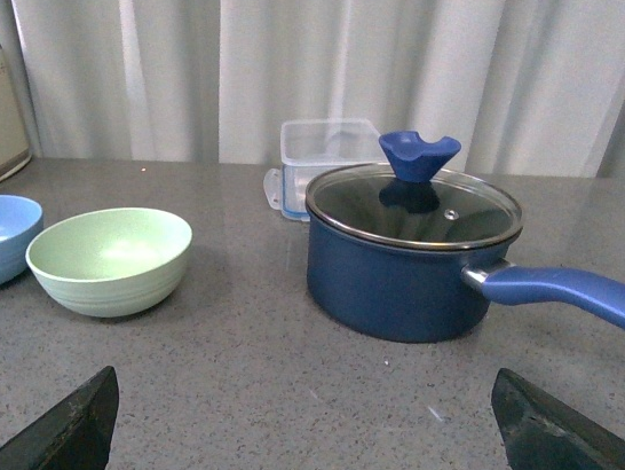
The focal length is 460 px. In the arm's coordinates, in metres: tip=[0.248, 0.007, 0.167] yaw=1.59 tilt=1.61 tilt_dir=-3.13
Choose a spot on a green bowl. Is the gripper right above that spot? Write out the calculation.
Green bowl: at (110, 263)
Where the gripper would land: below the picture
Error right in the picture ≈ -0.156 m
Error up in the picture ≈ 0.320 m
Picture right, in the arm's axes = (cos(yaw), sin(yaw)) = (cos(1.59), sin(1.59)) = (-0.019, 1.000)
Picture up, in the arm's axes = (-sin(yaw), cos(yaw)) = (-1.000, -0.019)
Move = error right × picture right + error up × picture up = -0.156 × (-0.019, 1.000) + 0.320 × (-1.000, -0.019) = (-0.317, -0.162) m
New position = tip + move = (0.248, 0.007) + (-0.317, -0.162) = (-0.069, -0.155) m
Length of the move = √((-0.317)² + (-0.162)²) = 0.356 m
Lined up (within 0.02 m)? 0.356 ≥ 0.02, so no
